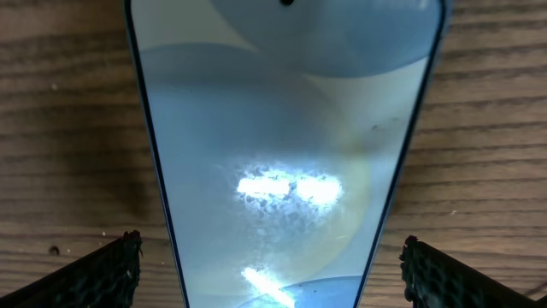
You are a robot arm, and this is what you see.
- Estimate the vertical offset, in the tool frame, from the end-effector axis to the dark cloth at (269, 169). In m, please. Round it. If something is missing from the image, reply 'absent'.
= absent
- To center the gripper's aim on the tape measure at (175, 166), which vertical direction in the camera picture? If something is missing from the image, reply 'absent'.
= absent
